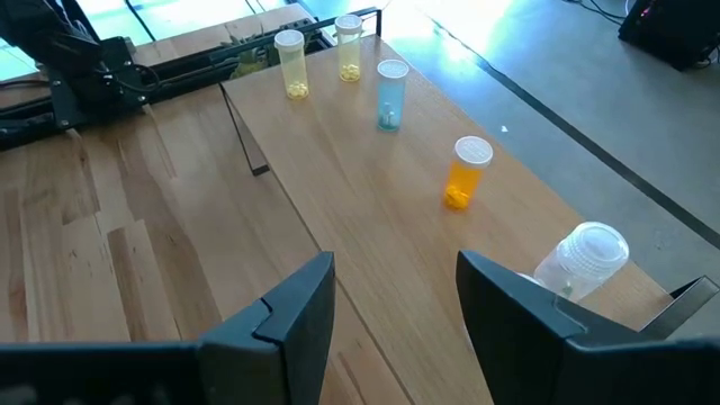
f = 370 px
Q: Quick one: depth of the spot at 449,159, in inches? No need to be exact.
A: 13 in
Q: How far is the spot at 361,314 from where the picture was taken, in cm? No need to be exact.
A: 25 cm
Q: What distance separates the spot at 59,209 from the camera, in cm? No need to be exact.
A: 46 cm
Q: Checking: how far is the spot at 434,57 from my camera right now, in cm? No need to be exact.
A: 210 cm
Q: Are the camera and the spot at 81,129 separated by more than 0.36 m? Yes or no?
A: yes
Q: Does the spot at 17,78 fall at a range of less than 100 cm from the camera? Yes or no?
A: yes
